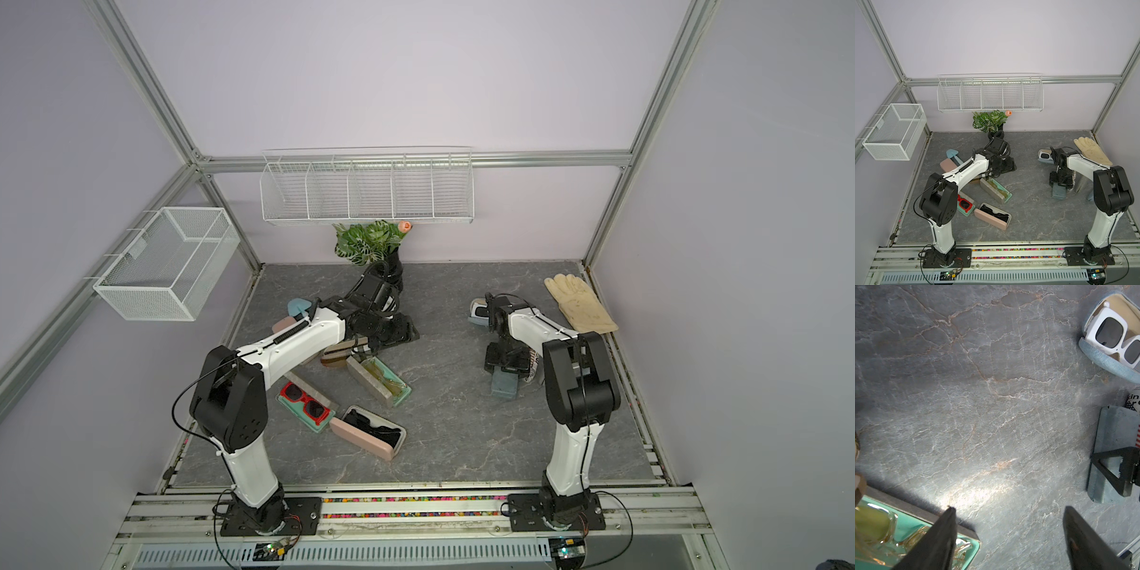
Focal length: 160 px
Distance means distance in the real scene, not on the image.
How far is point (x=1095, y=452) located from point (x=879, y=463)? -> About 12.5 inches.
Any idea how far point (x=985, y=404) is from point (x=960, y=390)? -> About 1.3 inches.
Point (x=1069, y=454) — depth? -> About 10.4 inches.
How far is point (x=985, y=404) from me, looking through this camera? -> About 7.5 inches.
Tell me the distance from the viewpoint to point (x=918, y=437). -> About 6.5 inches.
